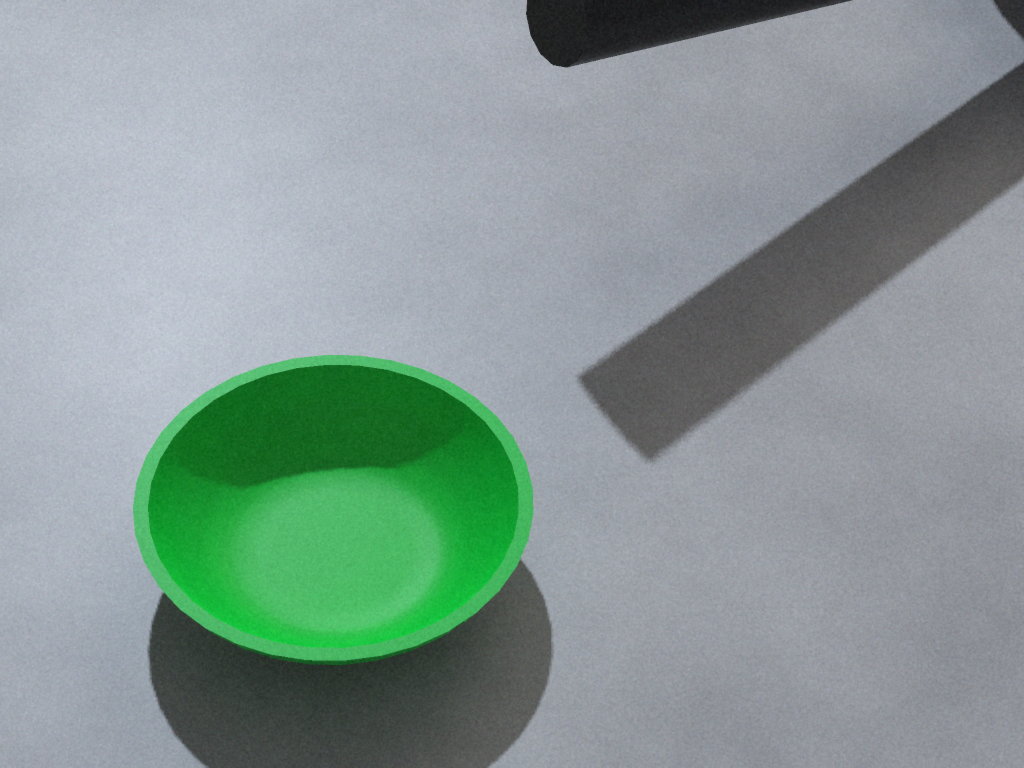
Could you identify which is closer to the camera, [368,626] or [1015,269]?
[368,626]

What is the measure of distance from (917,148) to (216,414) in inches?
8.11

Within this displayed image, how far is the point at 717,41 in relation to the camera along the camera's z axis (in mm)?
564

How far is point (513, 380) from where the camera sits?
0.473m

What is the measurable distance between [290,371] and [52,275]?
0.263ft

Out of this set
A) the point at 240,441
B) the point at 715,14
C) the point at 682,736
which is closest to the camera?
the point at 682,736

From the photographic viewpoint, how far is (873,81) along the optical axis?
55.5 cm

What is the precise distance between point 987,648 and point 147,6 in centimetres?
28.8

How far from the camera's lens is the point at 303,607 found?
422 mm

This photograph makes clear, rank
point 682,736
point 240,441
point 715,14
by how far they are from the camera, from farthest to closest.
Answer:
point 715,14, point 240,441, point 682,736

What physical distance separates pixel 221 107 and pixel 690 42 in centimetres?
12.9

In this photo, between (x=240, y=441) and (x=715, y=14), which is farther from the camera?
(x=715, y=14)

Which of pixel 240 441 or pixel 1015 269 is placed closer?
pixel 240 441

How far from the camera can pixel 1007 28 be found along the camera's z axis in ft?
1.883

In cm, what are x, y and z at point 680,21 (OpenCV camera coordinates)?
(3.8, -8.2, 47.0)

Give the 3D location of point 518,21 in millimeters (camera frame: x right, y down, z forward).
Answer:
(2, -99, 567)

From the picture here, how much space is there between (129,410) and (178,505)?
0.141ft

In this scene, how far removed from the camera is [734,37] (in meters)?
0.566

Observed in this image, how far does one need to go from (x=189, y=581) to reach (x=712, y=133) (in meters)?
0.199

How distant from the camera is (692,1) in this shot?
1.541ft

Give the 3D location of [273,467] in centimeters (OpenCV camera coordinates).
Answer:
(-5.1, 1.8, 44.5)

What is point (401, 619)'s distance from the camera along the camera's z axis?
1.377ft

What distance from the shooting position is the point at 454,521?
0.437 meters
